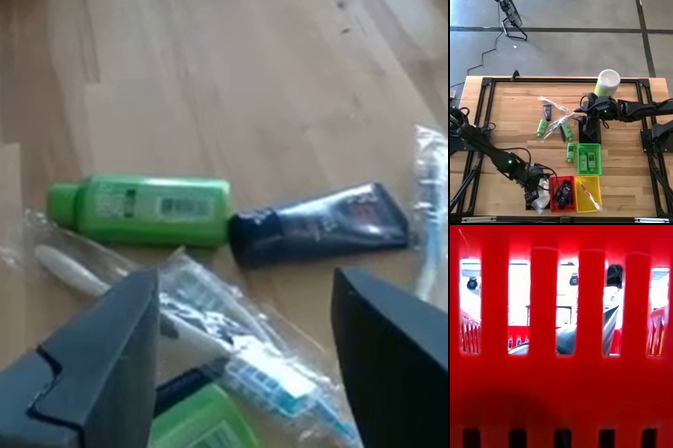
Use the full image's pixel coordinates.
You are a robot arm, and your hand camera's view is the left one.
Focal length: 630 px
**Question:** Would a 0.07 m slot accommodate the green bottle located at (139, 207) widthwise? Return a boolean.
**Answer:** True

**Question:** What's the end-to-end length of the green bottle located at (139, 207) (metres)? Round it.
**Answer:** Roughly 0.10 m

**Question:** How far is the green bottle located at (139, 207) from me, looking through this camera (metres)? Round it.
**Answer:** Roughly 0.33 m

